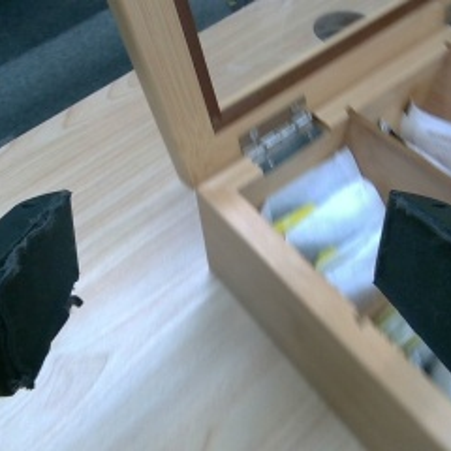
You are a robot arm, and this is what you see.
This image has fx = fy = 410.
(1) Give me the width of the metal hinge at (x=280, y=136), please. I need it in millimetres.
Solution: 19 mm
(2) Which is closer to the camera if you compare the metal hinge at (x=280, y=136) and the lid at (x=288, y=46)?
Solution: the metal hinge
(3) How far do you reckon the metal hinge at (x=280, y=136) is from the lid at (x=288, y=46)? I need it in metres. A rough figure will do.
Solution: 0.19 m
